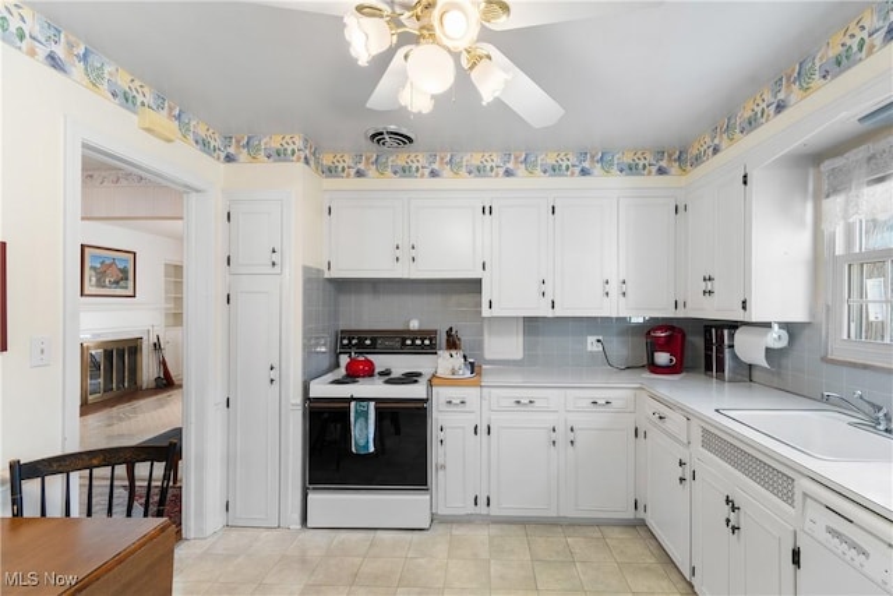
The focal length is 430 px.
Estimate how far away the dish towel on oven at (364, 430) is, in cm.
257.4
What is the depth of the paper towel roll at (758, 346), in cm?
232.6
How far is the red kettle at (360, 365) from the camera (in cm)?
291.4
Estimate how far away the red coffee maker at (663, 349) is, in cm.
291.8
